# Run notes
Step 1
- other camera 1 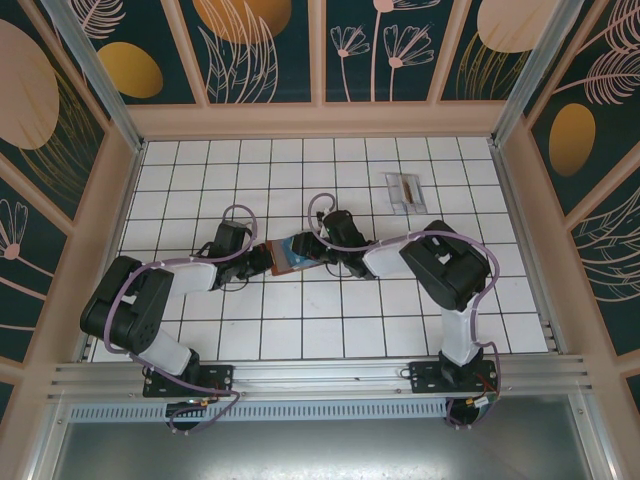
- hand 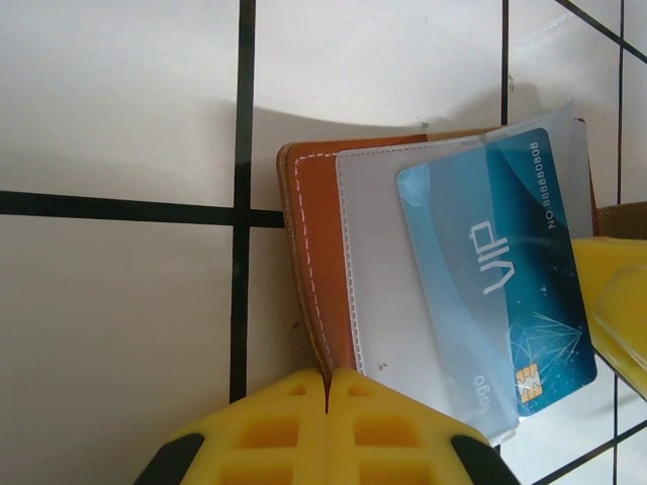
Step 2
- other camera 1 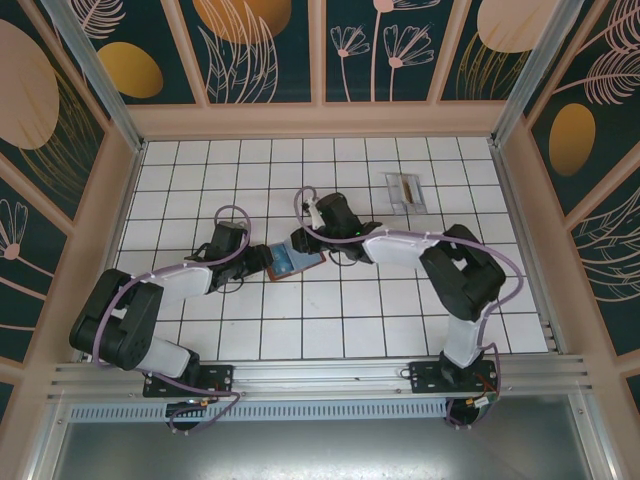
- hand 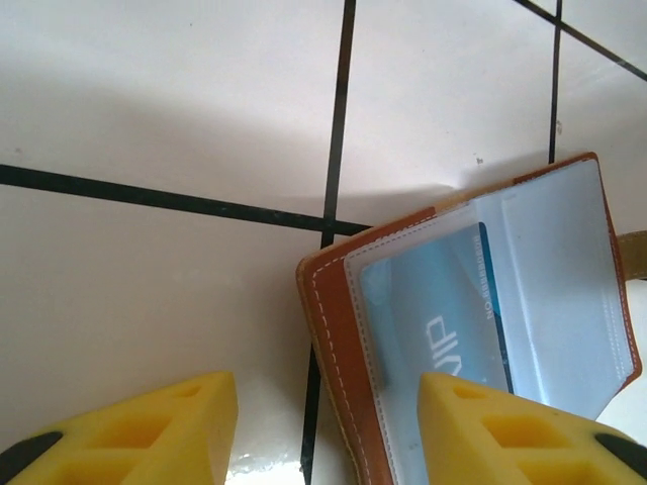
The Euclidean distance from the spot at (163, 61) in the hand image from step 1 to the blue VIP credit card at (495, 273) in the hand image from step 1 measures 4 in.
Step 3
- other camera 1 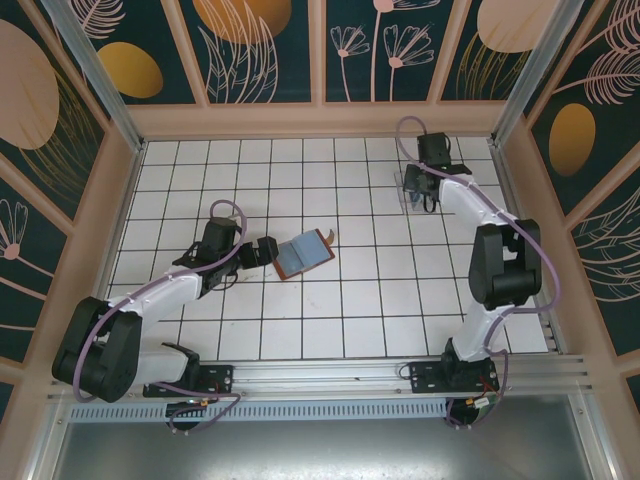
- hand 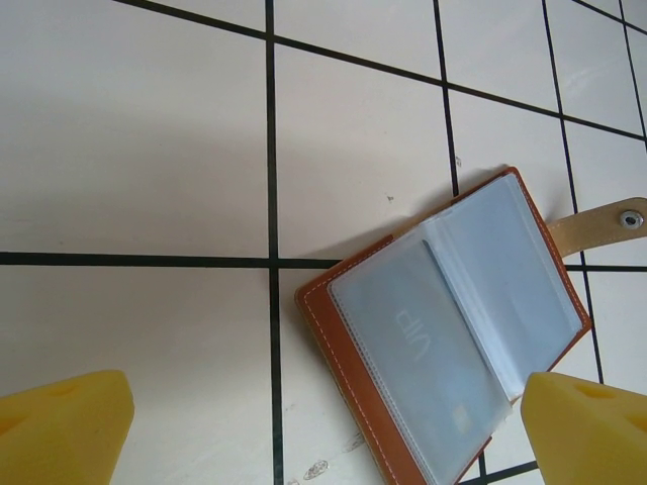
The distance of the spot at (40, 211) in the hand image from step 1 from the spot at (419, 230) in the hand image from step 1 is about 3 in.
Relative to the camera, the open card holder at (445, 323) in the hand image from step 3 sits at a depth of 7 in.
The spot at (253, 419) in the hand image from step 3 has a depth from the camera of 6 in.
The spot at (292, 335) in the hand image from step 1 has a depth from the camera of 4 in.
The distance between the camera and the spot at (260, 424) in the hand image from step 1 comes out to 3 in.
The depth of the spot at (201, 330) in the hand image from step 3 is 6 in.
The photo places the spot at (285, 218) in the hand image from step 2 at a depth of 4 in.
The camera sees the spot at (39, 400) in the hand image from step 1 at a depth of 3 in.
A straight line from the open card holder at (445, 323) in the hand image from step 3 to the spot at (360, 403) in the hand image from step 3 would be 2 in long.
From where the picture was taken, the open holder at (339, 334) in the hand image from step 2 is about 4 in away.
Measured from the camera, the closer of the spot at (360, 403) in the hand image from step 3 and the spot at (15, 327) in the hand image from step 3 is the spot at (15, 327) in the hand image from step 3.
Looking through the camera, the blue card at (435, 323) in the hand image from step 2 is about 4 in away.
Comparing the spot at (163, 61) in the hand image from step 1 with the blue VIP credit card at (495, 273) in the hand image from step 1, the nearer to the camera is the spot at (163, 61) in the hand image from step 1.
